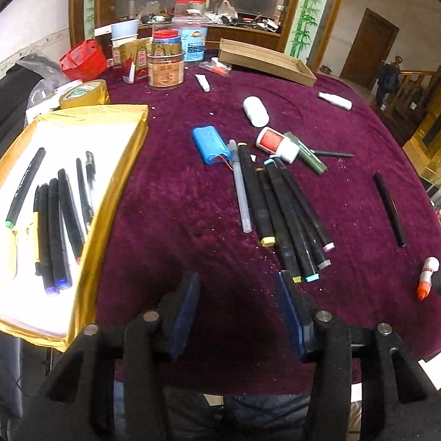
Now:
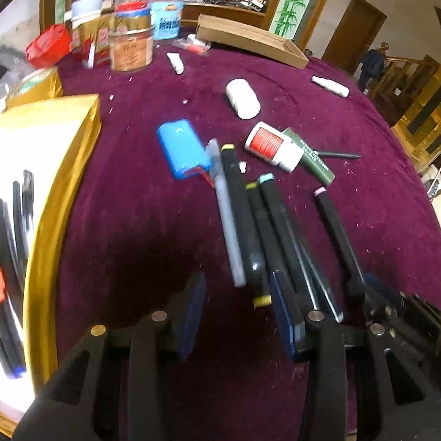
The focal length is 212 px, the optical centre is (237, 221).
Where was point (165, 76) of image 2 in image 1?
[195, 94]
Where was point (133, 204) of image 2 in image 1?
[175, 178]
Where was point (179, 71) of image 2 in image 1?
[206, 89]
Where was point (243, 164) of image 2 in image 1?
[253, 156]
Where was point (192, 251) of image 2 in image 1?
[215, 208]
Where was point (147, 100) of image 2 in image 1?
[182, 111]
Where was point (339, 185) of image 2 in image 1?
[331, 175]
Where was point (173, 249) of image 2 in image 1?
[201, 206]
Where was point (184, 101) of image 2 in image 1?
[211, 113]
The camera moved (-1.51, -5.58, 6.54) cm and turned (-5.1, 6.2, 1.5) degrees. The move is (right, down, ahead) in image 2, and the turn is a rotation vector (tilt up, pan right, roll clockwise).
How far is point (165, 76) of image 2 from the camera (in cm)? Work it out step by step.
In image 1: (195, 94)
Lens distortion: too large to triangulate
Estimated depth ~ 27.2 cm
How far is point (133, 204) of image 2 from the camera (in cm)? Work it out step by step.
In image 1: (175, 178)
Lens distortion: too large to triangulate
Estimated depth ~ 16.1 cm
